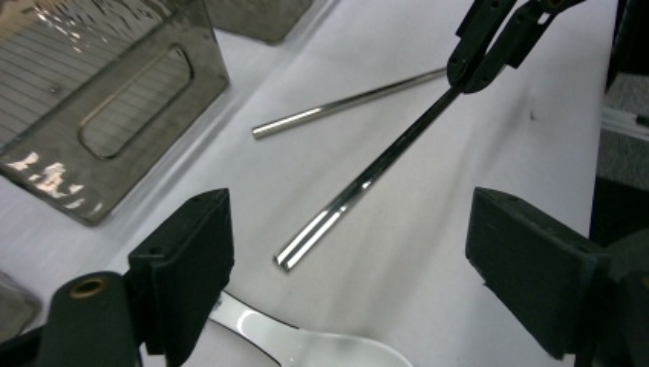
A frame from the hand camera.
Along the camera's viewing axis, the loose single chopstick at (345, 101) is 10.0 inches out.
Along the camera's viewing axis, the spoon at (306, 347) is 6.6 inches out.
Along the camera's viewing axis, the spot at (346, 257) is 7.7 inches out.
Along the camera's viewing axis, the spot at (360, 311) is 7.0 inches out.
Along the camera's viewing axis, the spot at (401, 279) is 7.4 inches out.
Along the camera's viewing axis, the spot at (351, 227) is 8.0 inches out.
